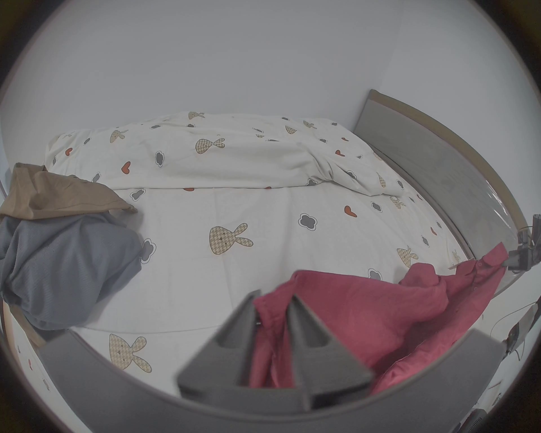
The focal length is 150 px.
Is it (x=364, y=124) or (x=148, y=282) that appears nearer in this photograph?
(x=148, y=282)

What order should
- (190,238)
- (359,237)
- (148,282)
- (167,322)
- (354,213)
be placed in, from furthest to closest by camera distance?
(354,213), (359,237), (190,238), (148,282), (167,322)

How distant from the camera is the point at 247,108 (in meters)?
0.656

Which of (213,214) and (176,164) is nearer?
(213,214)

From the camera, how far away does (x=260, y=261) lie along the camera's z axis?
249mm

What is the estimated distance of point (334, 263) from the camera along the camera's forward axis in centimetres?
26.6

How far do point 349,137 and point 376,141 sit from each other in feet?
1.306

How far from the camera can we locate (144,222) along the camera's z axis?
0.253 metres

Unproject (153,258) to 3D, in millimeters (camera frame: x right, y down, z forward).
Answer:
(-208, 74, 213)

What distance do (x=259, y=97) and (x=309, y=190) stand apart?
61.0 centimetres

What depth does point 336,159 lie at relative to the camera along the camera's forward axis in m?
0.427

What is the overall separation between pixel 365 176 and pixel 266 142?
13.17 inches

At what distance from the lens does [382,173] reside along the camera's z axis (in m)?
0.476

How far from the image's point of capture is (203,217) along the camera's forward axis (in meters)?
0.291

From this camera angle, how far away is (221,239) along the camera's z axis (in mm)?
265

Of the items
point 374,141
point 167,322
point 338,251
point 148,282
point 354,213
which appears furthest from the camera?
point 374,141

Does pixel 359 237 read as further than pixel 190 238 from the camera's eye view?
Yes

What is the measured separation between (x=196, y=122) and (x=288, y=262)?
0.652 metres

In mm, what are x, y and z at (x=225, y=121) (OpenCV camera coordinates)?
(-196, -416, 553)

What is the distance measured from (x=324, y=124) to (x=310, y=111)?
0.421 feet

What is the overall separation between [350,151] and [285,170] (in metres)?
0.408

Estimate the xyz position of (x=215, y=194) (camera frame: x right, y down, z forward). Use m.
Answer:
(-0.134, -0.055, 0.341)

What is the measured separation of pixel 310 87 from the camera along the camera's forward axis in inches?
25.84
